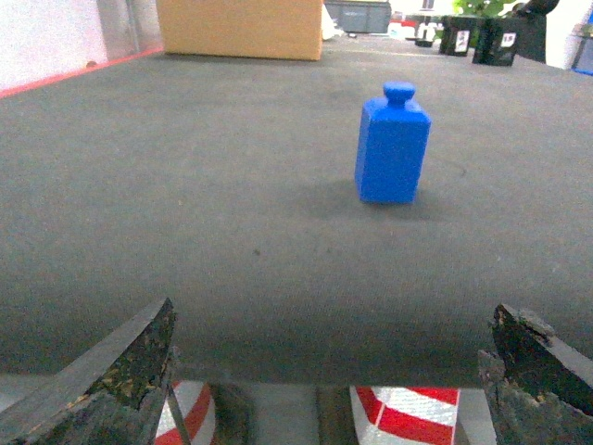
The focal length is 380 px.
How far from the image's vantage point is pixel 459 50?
1422 millimetres

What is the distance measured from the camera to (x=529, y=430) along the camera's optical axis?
3.15 inches

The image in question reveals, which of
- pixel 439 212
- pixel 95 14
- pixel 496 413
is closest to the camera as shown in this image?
pixel 496 413

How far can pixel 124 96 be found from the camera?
0.616 m

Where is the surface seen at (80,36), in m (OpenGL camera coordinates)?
(-0.508, 0.442, -0.841)

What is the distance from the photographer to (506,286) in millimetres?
231

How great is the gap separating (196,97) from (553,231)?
21.75 inches

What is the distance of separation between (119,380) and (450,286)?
202mm

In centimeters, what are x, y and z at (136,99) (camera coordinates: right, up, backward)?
(-27.1, 21.3, -59.9)

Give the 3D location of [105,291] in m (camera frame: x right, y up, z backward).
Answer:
(-0.118, -0.035, -0.220)

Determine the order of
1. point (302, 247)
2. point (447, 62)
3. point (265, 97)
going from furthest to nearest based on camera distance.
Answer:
point (447, 62), point (265, 97), point (302, 247)

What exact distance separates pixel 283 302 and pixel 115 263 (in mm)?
109

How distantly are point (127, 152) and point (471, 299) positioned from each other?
0.351 meters

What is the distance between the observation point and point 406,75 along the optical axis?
0.902 meters

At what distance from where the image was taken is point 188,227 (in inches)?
10.53

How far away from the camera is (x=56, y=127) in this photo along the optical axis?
46.0cm

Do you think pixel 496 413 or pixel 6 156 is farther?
pixel 6 156

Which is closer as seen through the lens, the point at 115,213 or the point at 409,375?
the point at 409,375

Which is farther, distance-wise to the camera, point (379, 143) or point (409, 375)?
point (379, 143)

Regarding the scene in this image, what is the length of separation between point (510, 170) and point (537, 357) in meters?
0.352

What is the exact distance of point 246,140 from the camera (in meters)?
0.436

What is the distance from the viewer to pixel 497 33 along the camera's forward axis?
1.143 meters

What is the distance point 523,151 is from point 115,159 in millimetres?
448
